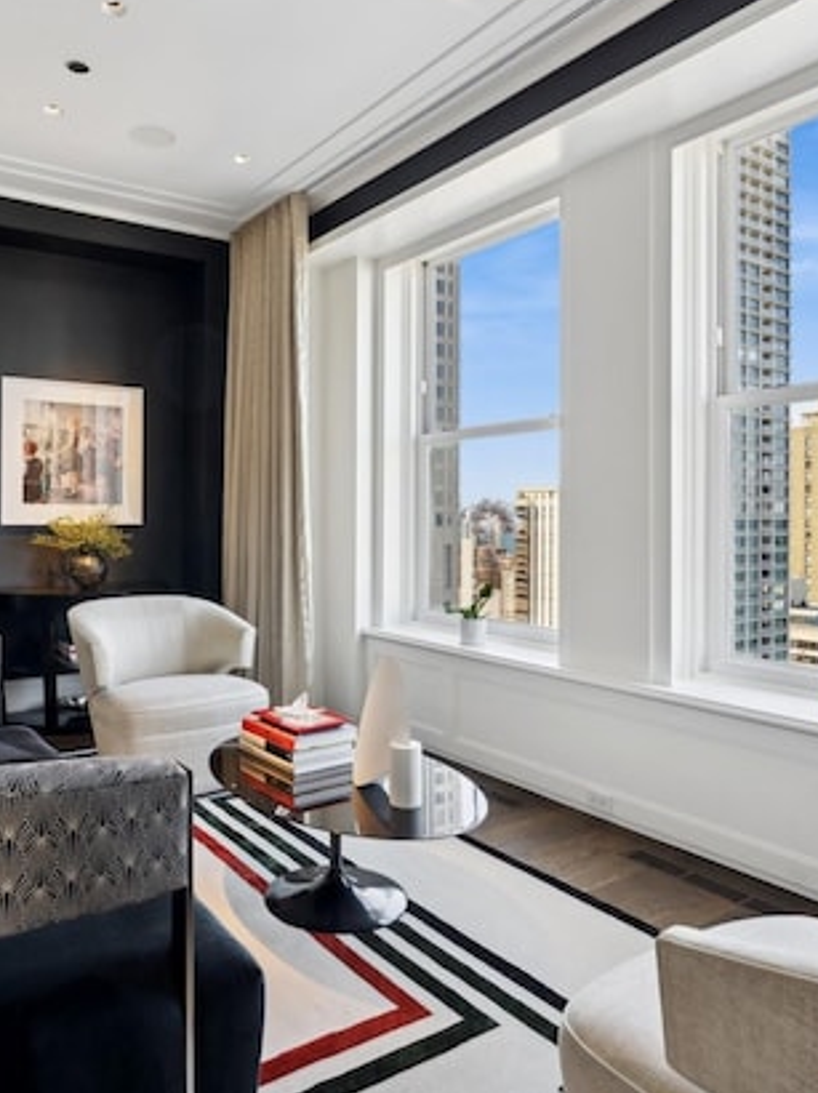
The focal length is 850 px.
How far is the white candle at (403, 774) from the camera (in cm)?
220.5
